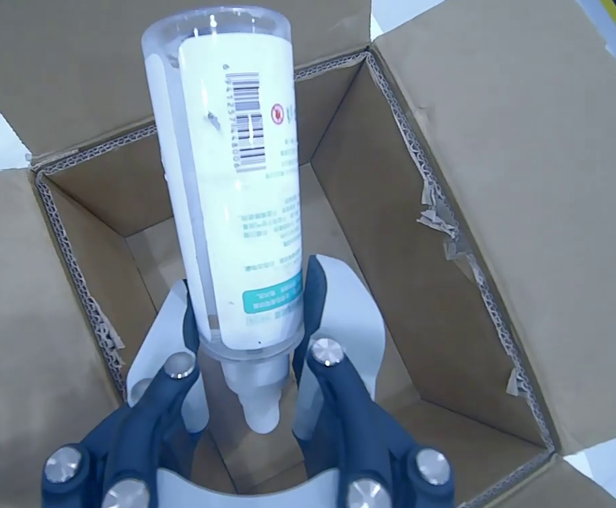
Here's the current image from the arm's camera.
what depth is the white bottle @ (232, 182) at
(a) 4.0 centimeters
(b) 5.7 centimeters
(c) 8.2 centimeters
c
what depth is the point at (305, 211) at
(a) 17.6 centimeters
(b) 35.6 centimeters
b
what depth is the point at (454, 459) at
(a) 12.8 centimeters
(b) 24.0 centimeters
b
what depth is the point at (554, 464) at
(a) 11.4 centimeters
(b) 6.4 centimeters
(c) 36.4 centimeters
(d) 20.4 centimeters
d
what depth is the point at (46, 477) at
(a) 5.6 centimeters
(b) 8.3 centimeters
a
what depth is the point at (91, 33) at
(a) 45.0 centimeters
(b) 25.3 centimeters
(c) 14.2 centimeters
c
